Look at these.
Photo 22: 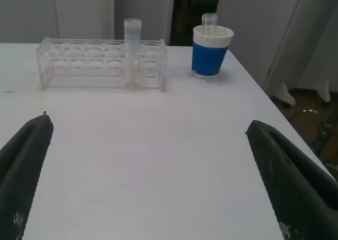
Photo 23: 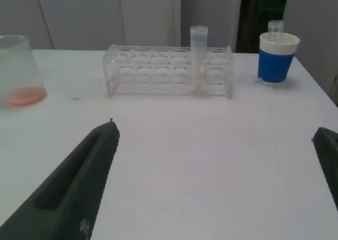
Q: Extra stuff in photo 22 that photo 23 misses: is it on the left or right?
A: Right
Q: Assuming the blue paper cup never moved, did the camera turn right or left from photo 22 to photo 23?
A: Left
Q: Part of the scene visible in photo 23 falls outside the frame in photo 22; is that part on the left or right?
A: Left
